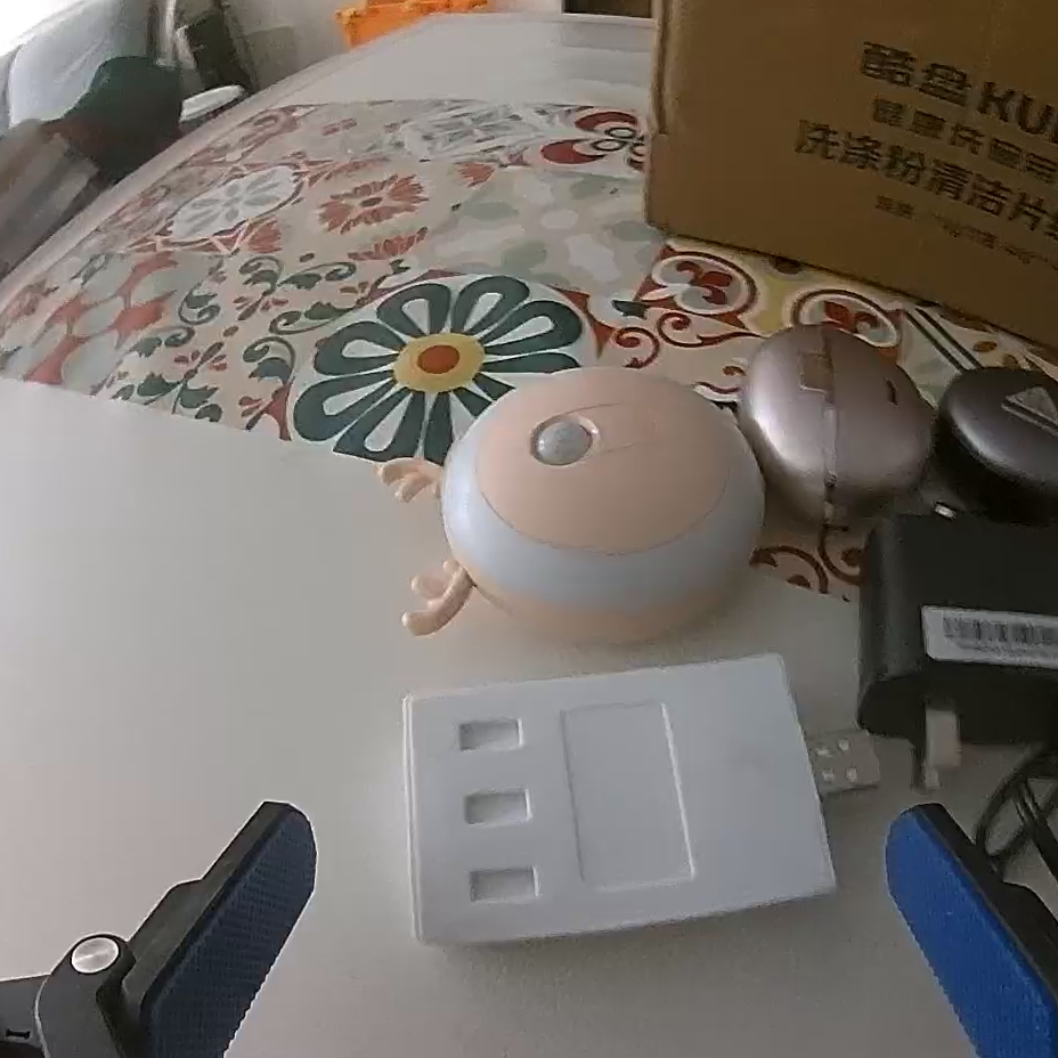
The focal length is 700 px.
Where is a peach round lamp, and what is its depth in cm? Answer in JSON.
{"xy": [602, 510], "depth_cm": 13.4}
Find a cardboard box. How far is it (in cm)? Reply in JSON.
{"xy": [973, 122], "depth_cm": 15.5}
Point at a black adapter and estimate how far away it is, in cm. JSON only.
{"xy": [978, 635], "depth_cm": 12.2}
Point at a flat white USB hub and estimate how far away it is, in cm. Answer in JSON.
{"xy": [613, 806], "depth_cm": 12.0}
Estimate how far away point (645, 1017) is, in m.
0.115
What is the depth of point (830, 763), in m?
0.127
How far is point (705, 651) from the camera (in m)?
0.154
